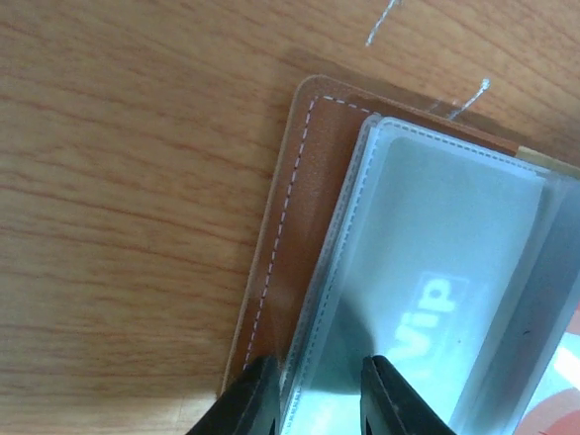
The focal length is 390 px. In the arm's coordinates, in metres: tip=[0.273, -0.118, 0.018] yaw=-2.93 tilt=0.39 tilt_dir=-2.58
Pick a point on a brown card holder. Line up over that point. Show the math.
Brown card holder: pixel (331, 109)
Spot straight below the gripper: (319, 380)
Error right in the picture ~ 0.005 m
Error up in the picture ~ 0.063 m
Picture right, in the arm's axes = (cos(yaw), sin(yaw)) = (cos(-2.93), sin(-2.93)) = (-0.978, -0.210)
Picture up, in the arm's axes = (-sin(yaw), cos(yaw)) = (0.210, -0.978)
Move = error right * picture right + error up * picture up = 0.005 * (-0.978, -0.210) + 0.063 * (0.210, -0.978) = (0.008, -0.063) m
Target = tip + move = (0.273, -0.118) + (0.008, -0.063) = (0.281, -0.181) m
Length of the move = sqrt(0.008**2 + (-0.063)**2) = 0.064 m
Lined up to begin with (within 0.02 m)? 0.064 >= 0.02, so no
